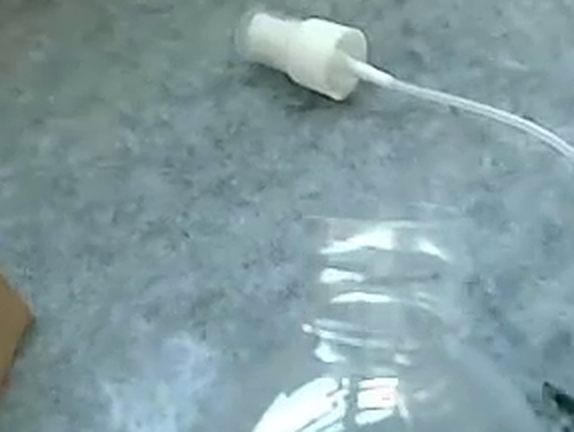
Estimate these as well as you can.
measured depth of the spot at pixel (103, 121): 31.9 cm
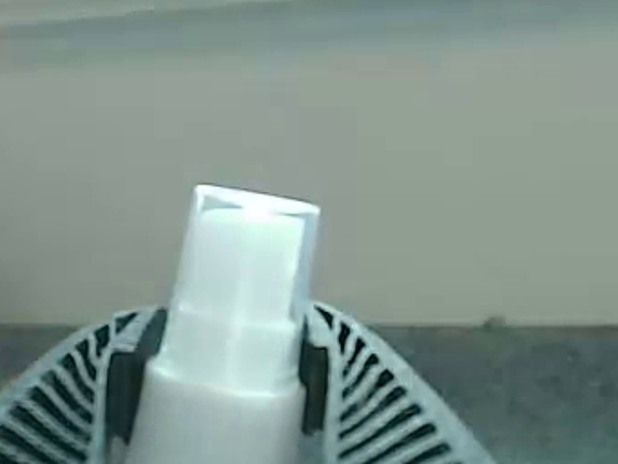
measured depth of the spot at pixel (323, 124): 49.8 cm
